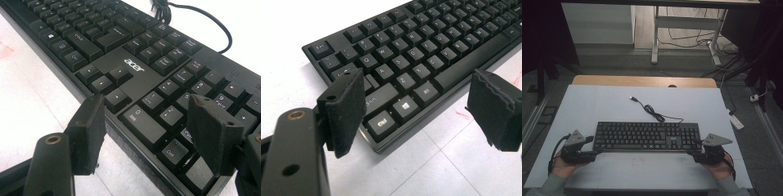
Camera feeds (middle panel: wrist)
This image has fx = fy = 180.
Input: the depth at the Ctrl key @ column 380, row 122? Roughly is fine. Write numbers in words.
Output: fourteen centimetres
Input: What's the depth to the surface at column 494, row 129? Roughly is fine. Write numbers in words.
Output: eight centimetres
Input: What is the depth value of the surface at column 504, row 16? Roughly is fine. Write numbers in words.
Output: twenty-one centimetres
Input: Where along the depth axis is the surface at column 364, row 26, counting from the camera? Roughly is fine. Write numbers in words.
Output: nineteen centimetres
